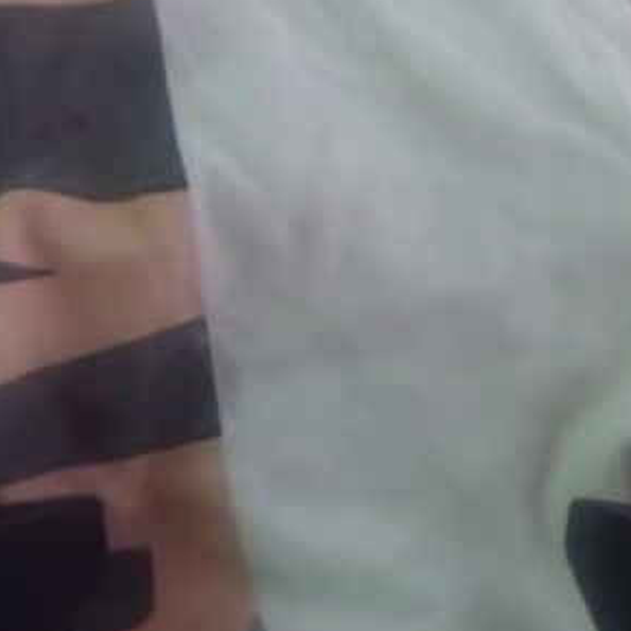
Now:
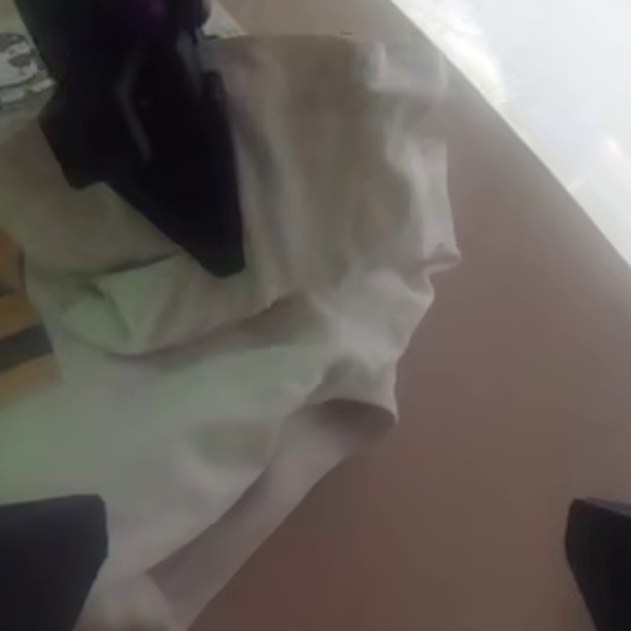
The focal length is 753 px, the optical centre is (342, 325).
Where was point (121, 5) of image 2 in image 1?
out of view
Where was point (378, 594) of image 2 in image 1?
out of view
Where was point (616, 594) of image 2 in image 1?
on the gripper
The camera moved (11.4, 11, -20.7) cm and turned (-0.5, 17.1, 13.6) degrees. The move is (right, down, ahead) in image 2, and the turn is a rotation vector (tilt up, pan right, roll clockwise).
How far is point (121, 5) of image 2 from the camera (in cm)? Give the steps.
Same point in image 1: out of view, so can't triangulate
Depth by eye ≈ 18.8 cm
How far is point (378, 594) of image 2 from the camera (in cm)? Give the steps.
Same point in image 1: out of view, so can't triangulate
Depth by eye ≈ 32.6 cm
